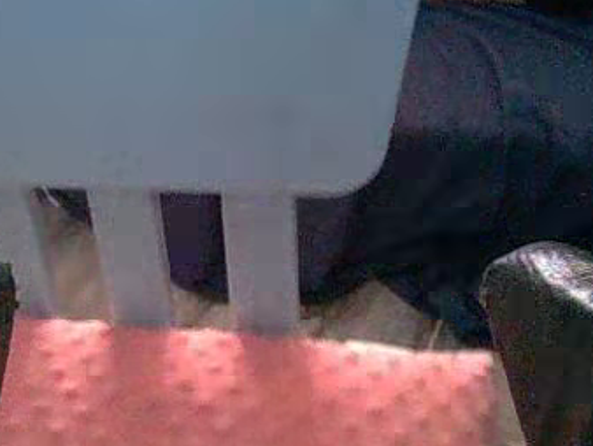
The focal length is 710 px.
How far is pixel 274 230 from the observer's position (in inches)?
17.51

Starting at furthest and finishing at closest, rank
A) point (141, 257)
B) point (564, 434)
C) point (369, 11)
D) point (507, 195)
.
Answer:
point (507, 195), point (141, 257), point (369, 11), point (564, 434)

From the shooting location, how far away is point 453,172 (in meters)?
0.848

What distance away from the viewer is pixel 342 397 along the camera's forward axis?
0.431 m

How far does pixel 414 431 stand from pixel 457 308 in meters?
0.489

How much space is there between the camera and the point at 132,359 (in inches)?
17.45

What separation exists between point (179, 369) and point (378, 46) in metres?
0.221

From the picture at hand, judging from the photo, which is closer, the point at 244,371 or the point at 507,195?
the point at 244,371

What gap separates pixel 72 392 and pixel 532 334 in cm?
37.9

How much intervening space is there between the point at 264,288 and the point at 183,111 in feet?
0.428

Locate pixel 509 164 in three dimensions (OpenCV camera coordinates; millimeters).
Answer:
(235, -65, 839)

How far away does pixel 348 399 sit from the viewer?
430 millimetres

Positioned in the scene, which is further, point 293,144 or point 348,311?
point 348,311

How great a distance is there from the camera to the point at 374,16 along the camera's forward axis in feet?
1.201

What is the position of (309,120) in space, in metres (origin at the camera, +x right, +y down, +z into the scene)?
(0.006, -0.056, 0.399)

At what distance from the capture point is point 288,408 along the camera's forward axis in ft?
1.370

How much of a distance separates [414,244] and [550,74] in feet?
0.830

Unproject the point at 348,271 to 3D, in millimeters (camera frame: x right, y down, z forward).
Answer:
(63, 62, 927)

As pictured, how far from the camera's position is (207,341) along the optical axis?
46.0 centimetres

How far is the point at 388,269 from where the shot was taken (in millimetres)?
932

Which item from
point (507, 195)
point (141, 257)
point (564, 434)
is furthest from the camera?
point (507, 195)

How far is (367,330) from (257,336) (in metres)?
0.457

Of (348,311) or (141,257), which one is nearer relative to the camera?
(141,257)
